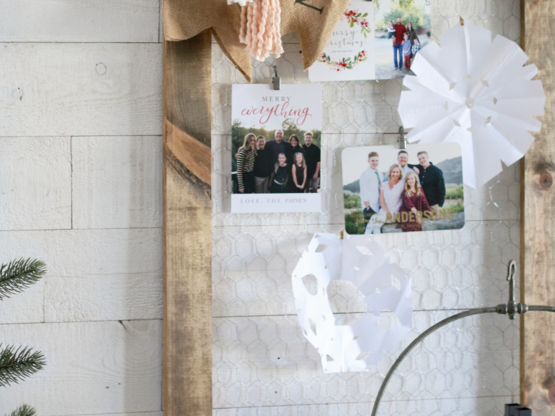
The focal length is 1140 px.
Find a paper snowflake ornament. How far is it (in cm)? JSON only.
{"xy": [474, 98], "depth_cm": 159.2}
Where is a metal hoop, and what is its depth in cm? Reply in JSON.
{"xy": [513, 311], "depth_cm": 148.5}
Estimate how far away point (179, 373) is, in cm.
153.2
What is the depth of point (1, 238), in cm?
153.2
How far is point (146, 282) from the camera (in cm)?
155.6
